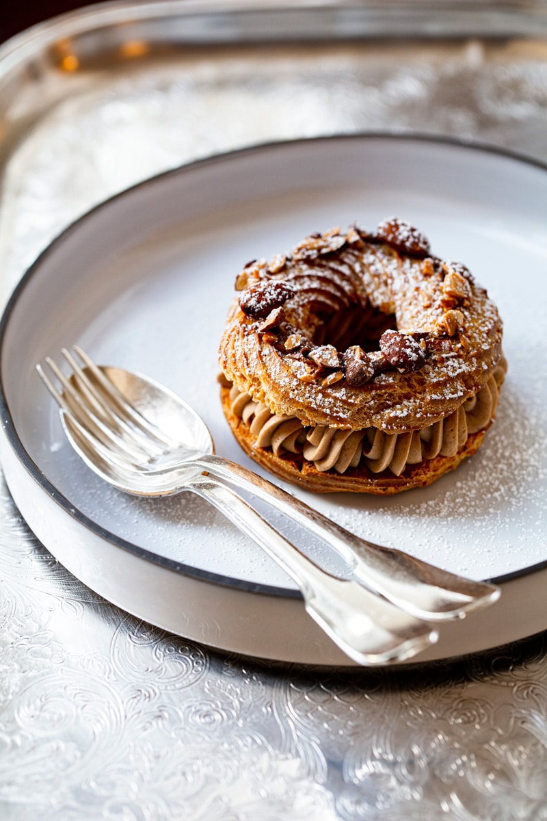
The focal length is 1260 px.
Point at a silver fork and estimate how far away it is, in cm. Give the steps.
Pixel: (181, 459)
Edges: (37, 367), (457, 616)
Apparent size = √((457 - 37)² + (616 - 367)²) = 488 px
True size ≈ 15.1 cm
Depth = focal length · true size / apparent size = 1260 · 15.1 / 488 = 39.0 cm
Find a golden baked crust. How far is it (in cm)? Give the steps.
Pixel: (342, 358)
Edges: (219, 356), (500, 341)
Apparent size = √((500 - 219)² + (356 - 341)²) = 281 px
True size ≈ 8.9 cm
Depth = focal length · true size / apparent size = 1260 · 8.9 / 281 = 39.9 cm
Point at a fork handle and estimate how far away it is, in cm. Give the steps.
Pixel: (368, 555)
Edges: (201, 459), (474, 609)
Apparent size = √((474 - 201)² + (609 - 459)²) = 311 px
True size ≈ 8.2 cm
Depth = focal length · true size / apparent size = 1260 · 8.2 / 311 = 33.2 cm
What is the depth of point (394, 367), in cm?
38.2
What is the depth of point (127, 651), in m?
0.356
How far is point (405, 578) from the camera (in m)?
0.329
